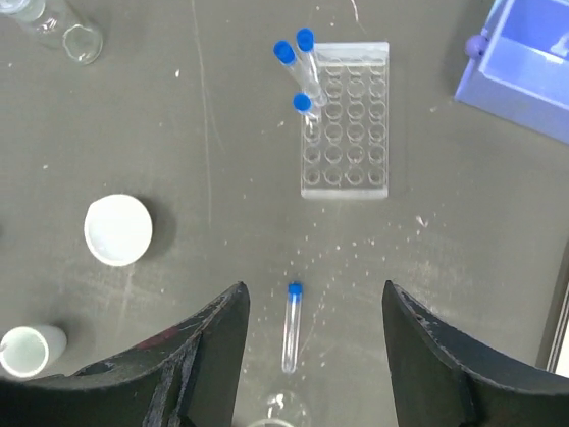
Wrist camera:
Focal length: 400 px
1. In the camera view, which horizontal direction from the gripper is the small pale round dish at pixel (118, 220) in?
Left
2. To get to the blue cap at pixel (283, 52), does the small pale round dish at pixel (118, 220) need to travel up or down in the frame?
Up
3. Can you tell me if the small pale round dish at pixel (118, 220) is right or left of the blue cap at pixel (283, 52) in this shot?
Left
4. Would a 300 millimeters advance along the gripper axis leave the fingertips short of the level of the blue cap at pixel (283, 52)? Write 1 for yes and 0 for no.
0
